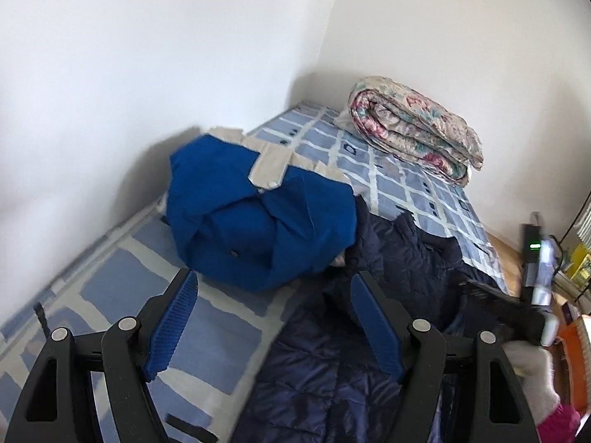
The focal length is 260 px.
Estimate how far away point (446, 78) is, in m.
1.110
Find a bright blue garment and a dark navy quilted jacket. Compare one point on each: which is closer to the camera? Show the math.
Bright blue garment: pixel (258, 227), depth ≈ 36.6 cm
Dark navy quilted jacket: pixel (328, 376), depth ≈ 28.3 cm
Depths: 28.3 < 36.6
Answer: dark navy quilted jacket
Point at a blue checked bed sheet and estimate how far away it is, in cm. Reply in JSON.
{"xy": [205, 342], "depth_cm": 30.1}
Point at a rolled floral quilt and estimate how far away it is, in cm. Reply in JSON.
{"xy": [411, 132], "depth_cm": 98.5}
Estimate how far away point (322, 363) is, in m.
0.296
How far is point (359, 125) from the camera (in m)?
1.045
